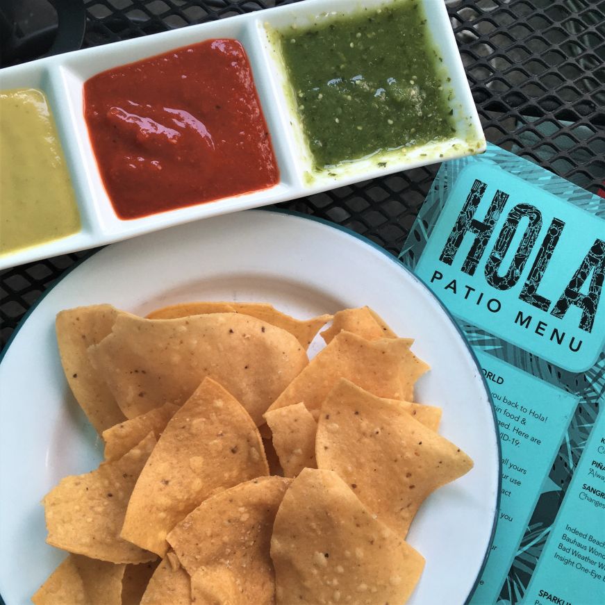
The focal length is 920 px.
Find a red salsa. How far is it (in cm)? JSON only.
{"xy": [178, 130], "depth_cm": 42.2}
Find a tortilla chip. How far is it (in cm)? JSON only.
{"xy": [196, 357], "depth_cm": 42.2}
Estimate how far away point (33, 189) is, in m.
0.42
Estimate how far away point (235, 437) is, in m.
0.42
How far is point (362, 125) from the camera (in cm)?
43.6
